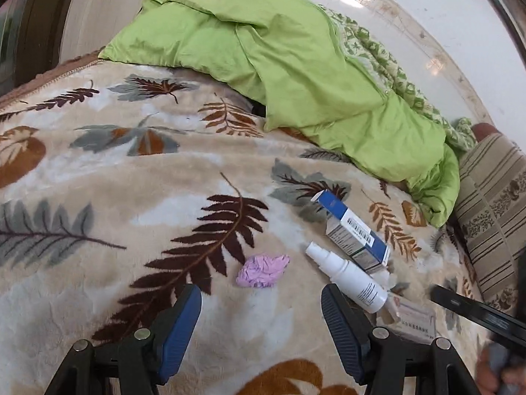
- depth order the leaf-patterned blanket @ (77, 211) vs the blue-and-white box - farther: The blue-and-white box
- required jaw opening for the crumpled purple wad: 3.7 centimeters
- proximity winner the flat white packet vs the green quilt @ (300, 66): The flat white packet
